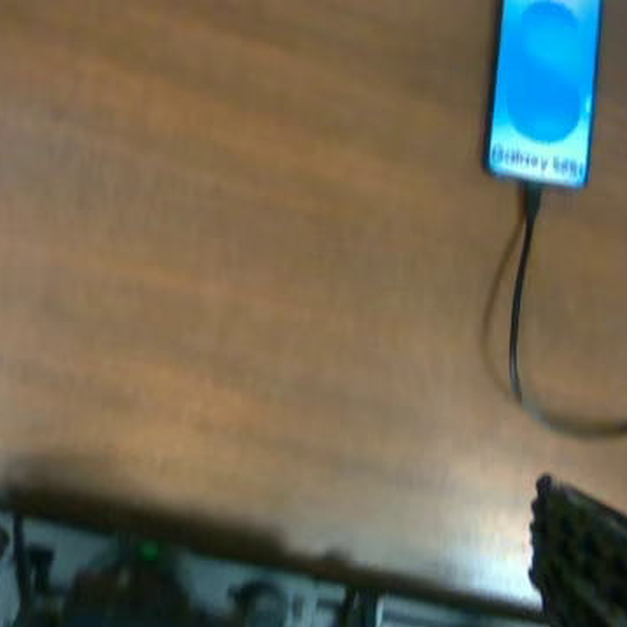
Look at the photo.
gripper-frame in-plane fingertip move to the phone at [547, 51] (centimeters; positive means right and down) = (18.9, -6.5)
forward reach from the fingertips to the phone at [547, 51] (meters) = 0.357
